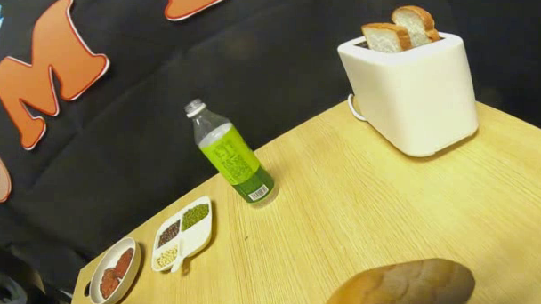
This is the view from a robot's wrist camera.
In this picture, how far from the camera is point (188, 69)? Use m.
Maybe 0.557 meters.
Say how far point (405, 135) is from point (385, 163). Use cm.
Looks like 6.9 centimeters.
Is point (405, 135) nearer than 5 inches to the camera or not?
No.
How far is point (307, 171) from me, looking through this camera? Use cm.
About 44.9 centimeters.
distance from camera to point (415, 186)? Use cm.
Close to 30.0 centimeters.
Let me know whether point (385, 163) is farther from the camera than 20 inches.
No.
